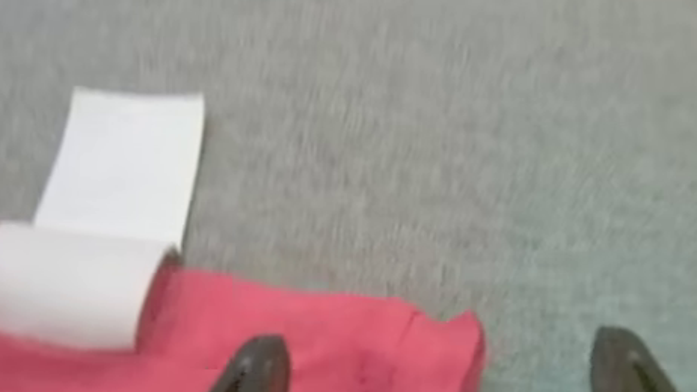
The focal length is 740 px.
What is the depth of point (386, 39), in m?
0.165
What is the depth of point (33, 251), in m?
0.119
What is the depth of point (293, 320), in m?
0.121
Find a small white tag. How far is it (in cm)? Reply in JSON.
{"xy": [119, 186], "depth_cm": 13.6}
